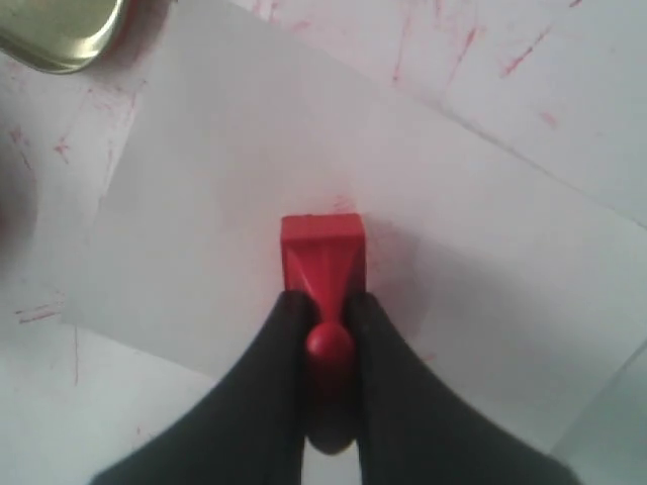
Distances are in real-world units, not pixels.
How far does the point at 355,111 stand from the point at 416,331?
0.211ft

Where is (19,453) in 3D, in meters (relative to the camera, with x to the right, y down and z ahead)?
(-0.118, 0.091, 0.196)

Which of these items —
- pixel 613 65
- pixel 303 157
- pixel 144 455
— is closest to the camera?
pixel 144 455

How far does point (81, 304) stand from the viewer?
0.17 m

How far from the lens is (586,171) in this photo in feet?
0.40

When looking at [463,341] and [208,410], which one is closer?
[208,410]

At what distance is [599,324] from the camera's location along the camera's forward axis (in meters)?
0.13

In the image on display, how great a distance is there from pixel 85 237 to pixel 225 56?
8.0cm

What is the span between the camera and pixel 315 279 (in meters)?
0.11

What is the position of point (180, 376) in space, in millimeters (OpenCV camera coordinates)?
(-48, 52, 168)

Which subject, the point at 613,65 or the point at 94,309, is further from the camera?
the point at 94,309

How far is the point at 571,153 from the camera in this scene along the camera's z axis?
0.404 ft

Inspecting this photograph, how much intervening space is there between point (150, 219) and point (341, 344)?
0.293ft

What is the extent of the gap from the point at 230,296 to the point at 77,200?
0.06 meters

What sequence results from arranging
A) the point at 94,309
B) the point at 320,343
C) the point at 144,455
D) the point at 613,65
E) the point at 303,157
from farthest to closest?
the point at 94,309 > the point at 303,157 > the point at 613,65 > the point at 320,343 > the point at 144,455

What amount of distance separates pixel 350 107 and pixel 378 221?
0.03 m

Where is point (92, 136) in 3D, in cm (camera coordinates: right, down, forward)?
(-7.5, -2.7, 16.3)

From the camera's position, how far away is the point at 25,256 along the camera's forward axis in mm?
179

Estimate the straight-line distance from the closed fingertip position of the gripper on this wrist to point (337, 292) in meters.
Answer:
0.02

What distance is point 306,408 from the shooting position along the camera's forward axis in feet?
0.33

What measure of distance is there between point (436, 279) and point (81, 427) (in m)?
0.14

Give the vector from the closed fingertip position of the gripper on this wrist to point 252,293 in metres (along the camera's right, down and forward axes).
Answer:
(-0.023, -0.011, 0.034)

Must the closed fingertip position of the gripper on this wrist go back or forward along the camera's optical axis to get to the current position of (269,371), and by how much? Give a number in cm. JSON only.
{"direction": "back", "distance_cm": 3.7}

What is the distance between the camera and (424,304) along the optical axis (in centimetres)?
14.0

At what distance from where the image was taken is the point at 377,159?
0.449 feet

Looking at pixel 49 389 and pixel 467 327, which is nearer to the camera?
pixel 467 327

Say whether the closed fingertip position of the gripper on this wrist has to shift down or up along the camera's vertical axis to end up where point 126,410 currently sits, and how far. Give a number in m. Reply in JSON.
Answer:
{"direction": "down", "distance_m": 0.034}
